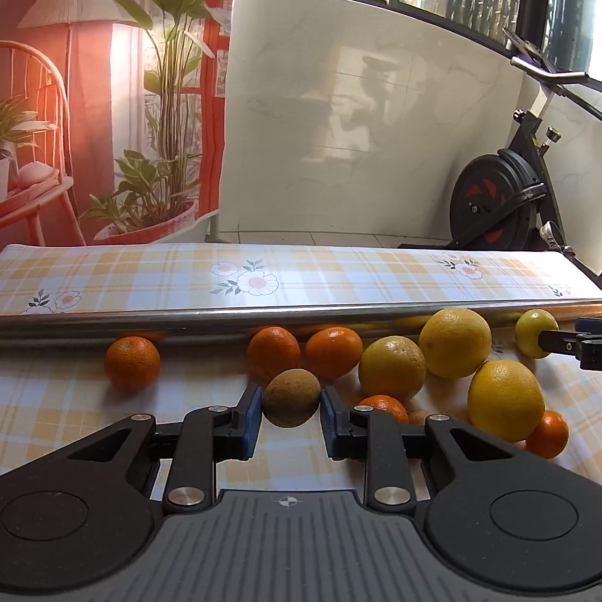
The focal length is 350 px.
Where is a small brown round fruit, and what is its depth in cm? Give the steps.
Pixel: (291, 397)
Edges: (272, 423), (311, 373)
Apparent span = sqrt((311 - 272)^2 + (423 - 373)^2) = 63 px
True span ≈ 2.7 cm
Distance from the camera = focal length * true span / apparent span = 350 * 2.7 / 63 = 15.0 cm
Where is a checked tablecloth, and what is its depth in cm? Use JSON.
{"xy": [39, 415], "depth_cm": 18.4}
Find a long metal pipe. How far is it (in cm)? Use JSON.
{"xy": [202, 322], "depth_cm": 24.1}
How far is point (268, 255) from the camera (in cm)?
37.4
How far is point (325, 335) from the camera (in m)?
0.24
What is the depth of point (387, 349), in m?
0.22
